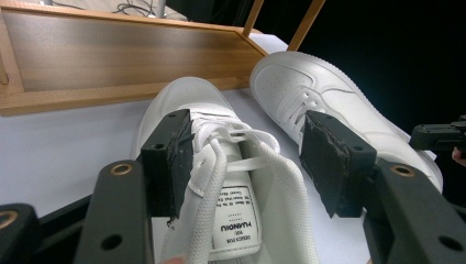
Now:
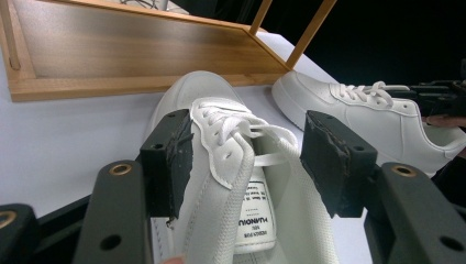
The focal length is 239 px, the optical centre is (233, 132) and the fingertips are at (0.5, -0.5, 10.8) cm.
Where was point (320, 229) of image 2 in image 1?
[300, 232]
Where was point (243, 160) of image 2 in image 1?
[215, 166]
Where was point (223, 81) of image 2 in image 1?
[210, 86]
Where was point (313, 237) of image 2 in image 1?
[294, 240]
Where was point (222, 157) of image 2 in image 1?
[197, 164]
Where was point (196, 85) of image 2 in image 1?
[182, 91]
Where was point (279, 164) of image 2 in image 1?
[262, 168]
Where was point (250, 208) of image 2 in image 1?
[232, 213]
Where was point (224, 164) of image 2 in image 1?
[198, 171]
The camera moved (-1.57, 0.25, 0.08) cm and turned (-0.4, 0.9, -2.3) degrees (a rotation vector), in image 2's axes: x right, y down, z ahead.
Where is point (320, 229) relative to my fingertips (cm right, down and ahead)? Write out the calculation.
In image 1: (300, 232)
Lens distortion: small
Without the rotation = (300, 232) rotated by (0.4, -0.9, 2.3) degrees = (292, 232)
Parallax in x = 292 − 320 = -28 px
Pixels from centre = 292 − 233 = 59 px
Depth = (focal length × move right − pixels from centre × move ahead) / parallax = (239 × (-1.57) − 59 × 0.08) / (-28) = (-375.23 − 4.72) / (-28) = -379.95 / (-28) = 13.6 cm
Right of the camera = (x − centre x) × depth / focal length = (320 − 233) × 13.6 / 239 = 5.0 cm
Down from the camera = (y − centre y) × depth / focal length = (229 − 132) × 13.6 / 239 = 5.5 cm
From the fingertips = (right, down, depth) − fingertips = (5.0, 5.5, 13.6) − (0.5, -0.5, 10.8) = (4.5, 6.0, 2.8) cm
Between the fingers? no
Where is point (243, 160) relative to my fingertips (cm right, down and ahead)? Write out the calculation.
In image 1: (215, 166)
Lens distortion: small
Without the rotation = (215, 166) rotated by (0.4, -0.9, 2.3) degrees = (210, 164)
Parallax in x = 210 − 243 = -33 px
Pixels from centre = 210 − 233 = -23 px
Depth = (focal length × move right − pixels from centre × move ahead) / parallax = (239 × (-1.57) − (-23) × 0.08) / (-33) = (-375.23 − (-1.84)) / (-33) = -373.39 / (-33) = 11.3 cm
Right of the camera = (x − centre x) × depth / focal length = (243 − 233) × 11.3 / 239 = 0.5 cm
Down from the camera = (y − centre y) × depth / focal length = (160 − 132) × 11.3 / 239 = 1.3 cm
From the fingertips = (right, down, depth) − fingertips = (0.5, 1.3, 11.3) − (0.5, -0.5, 10.8) = (0.0, 1.8, 0.5) cm
Between the fingers? no
